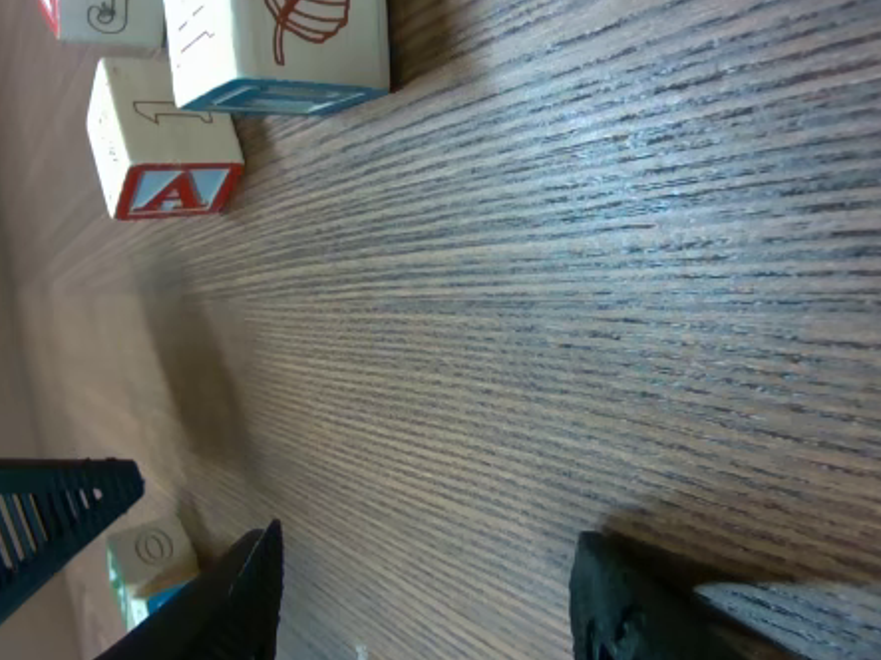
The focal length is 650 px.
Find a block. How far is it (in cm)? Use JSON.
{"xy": [279, 28], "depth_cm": 10.0}
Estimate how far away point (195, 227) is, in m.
0.204
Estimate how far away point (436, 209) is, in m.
0.110
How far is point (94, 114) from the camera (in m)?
0.166
